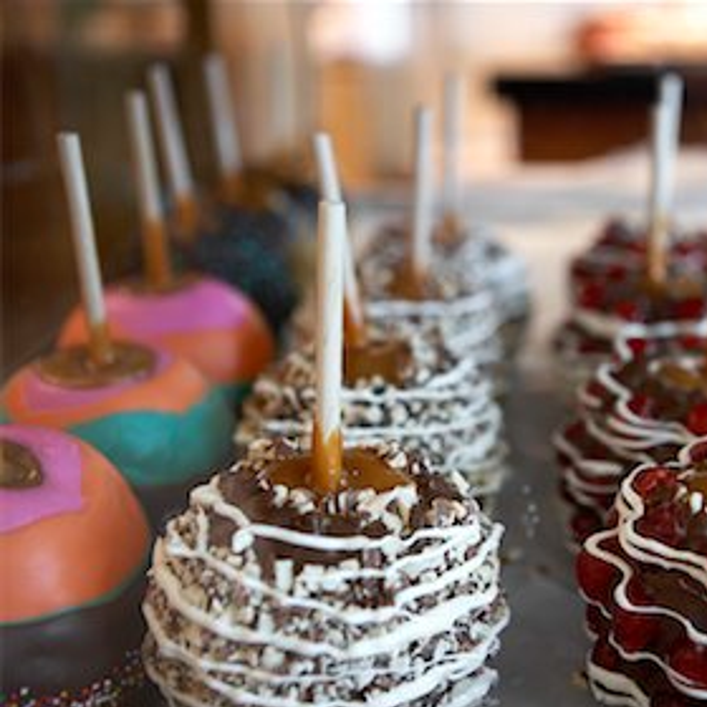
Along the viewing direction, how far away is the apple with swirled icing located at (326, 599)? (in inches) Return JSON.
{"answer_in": 18.5}
